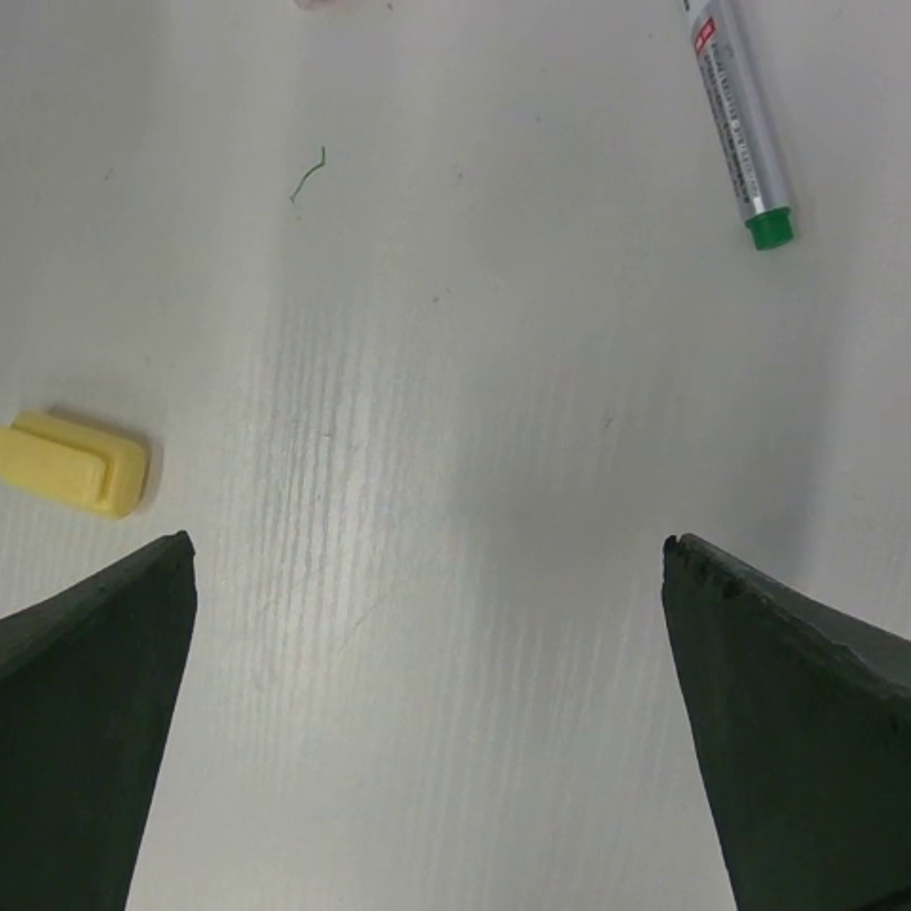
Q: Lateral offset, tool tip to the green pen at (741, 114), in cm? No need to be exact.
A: 7 to the right
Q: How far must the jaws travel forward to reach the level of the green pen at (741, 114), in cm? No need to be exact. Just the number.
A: 10
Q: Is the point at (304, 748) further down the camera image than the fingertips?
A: yes
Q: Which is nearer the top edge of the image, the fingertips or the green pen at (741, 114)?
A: the green pen at (741, 114)
